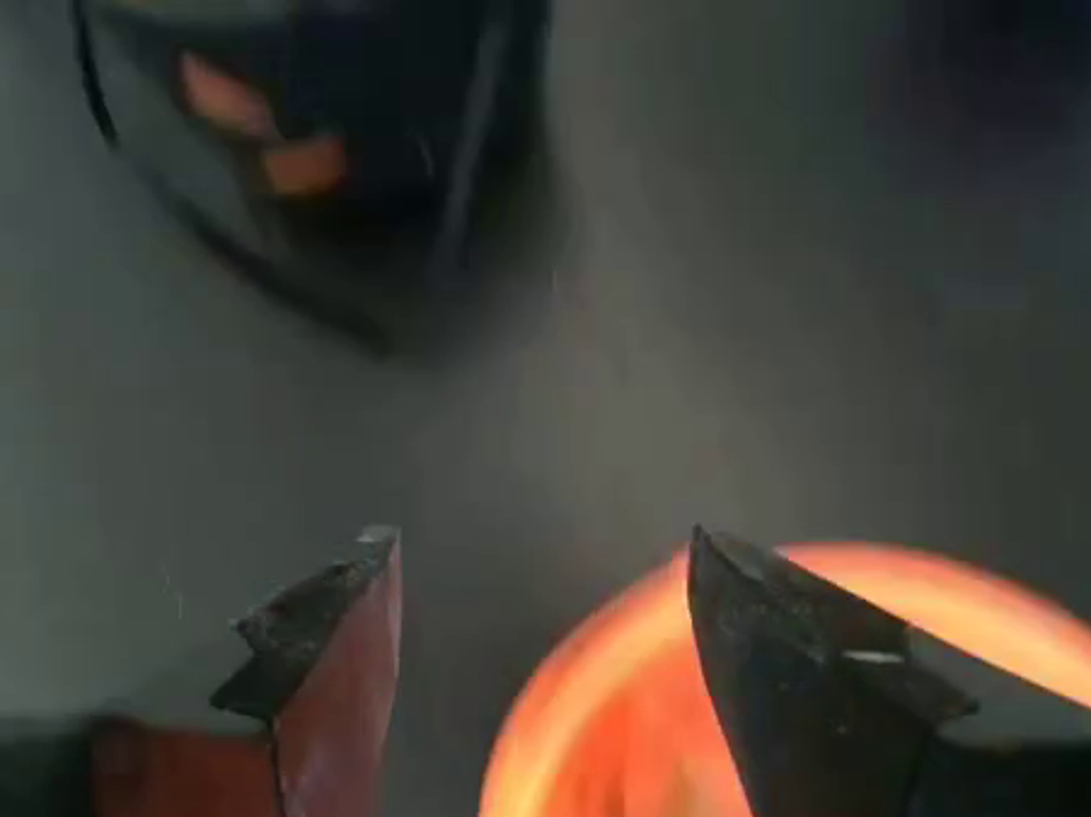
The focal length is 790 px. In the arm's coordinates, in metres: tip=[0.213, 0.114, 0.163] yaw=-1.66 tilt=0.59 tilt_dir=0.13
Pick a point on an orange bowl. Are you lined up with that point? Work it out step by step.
Orange bowl: at (676, 723)
Where the gripper would land: (578, 587)
Error right in the image ≈ 0.031 m
Error up in the image ≈ -0.044 m
Image right, in the arm's axes = (cos(yaw), sin(yaw)) = (cos(-1.66), sin(-1.66)) = (-0.089, -0.996)
Image up, in the arm's axes = (-sin(yaw), cos(yaw)) = (0.996, -0.089)
Move = error right × image right + error up × image up = 0.031 × (-0.089, -0.996) + (-0.044) × (0.996, -0.089) = (-0.047, -0.027) m
New position = tip + move = (0.213, 0.114) + (-0.047, -0.027) = (0.166, 0.087) m
Distance to move = √((-0.047)² + (-0.027)²) = 0.054 m
Lined up (within 0.02 m)? 0.054 ≥ 0.02, so no
